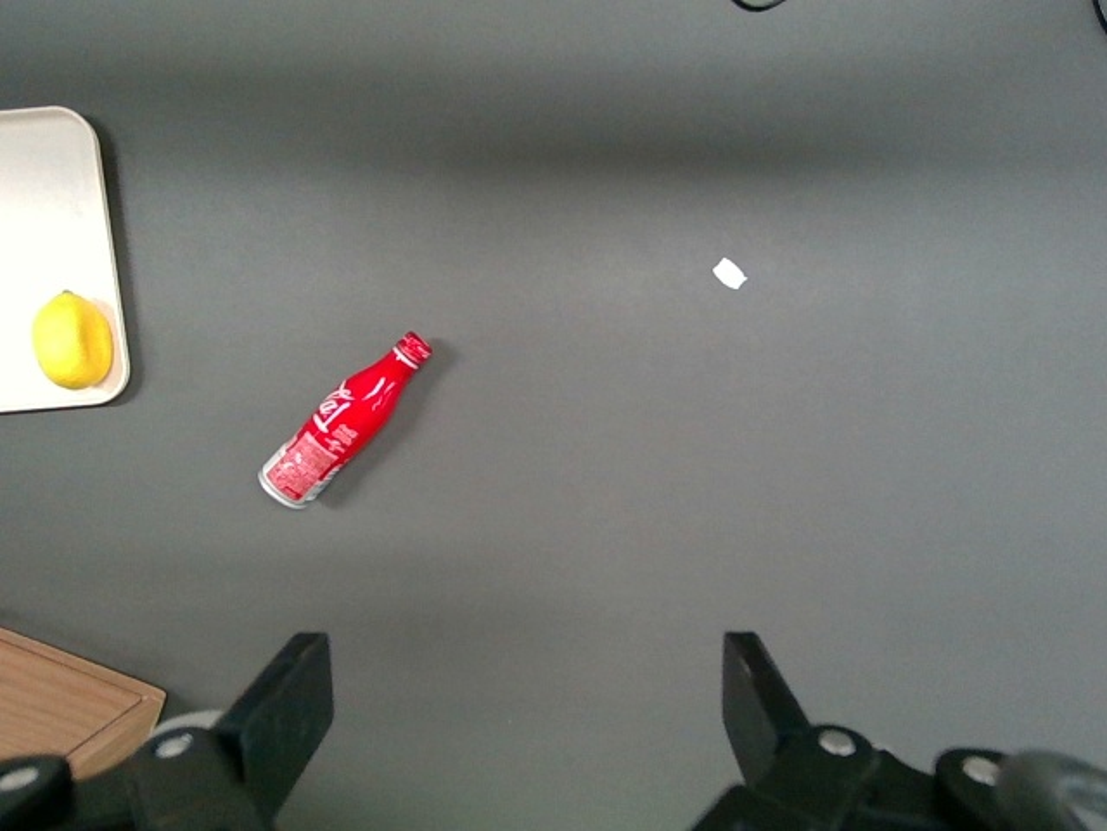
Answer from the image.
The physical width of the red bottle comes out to 1.8 in.
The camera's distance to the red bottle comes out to 21.4 in.
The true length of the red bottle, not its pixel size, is 7.0 in.
